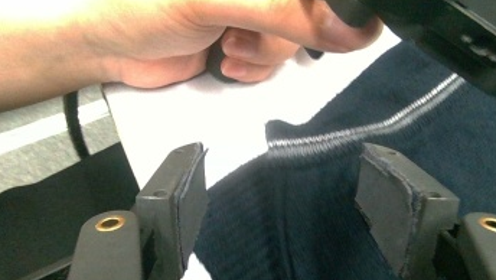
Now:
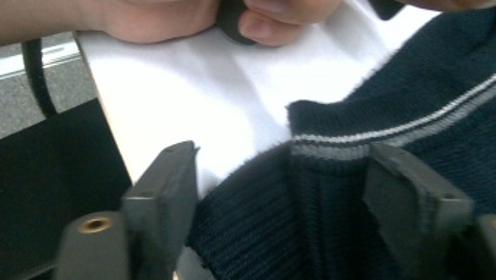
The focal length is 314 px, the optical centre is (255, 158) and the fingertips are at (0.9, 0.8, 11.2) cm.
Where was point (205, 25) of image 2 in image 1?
[198, 71]
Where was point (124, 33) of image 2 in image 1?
[137, 82]
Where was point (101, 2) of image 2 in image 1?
[119, 62]
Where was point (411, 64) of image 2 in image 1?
[366, 87]
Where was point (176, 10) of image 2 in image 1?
[173, 62]
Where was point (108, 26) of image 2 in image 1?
[124, 78]
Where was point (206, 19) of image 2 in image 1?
[198, 66]
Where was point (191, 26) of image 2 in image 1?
[186, 73]
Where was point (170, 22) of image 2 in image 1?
[170, 71]
